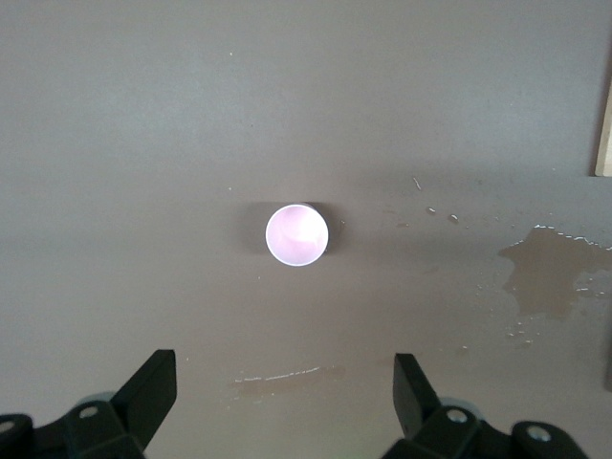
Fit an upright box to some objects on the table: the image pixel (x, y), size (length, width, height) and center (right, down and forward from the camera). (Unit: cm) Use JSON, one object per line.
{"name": "pink cup", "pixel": [296, 234], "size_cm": [7.6, 6.9, 7.2], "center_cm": [-1.1, 0.4, 50.0]}

